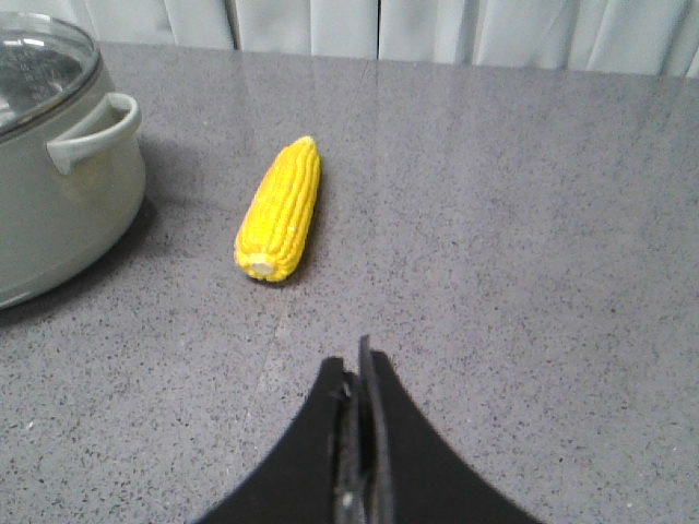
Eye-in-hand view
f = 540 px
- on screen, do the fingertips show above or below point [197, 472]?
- Above.
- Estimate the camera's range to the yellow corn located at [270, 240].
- 38.9 centimetres.
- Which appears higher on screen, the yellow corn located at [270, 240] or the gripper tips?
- The yellow corn located at [270, 240].
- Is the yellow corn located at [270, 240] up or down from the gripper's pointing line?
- Down.
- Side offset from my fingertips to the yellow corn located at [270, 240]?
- 6.0 centimetres left.
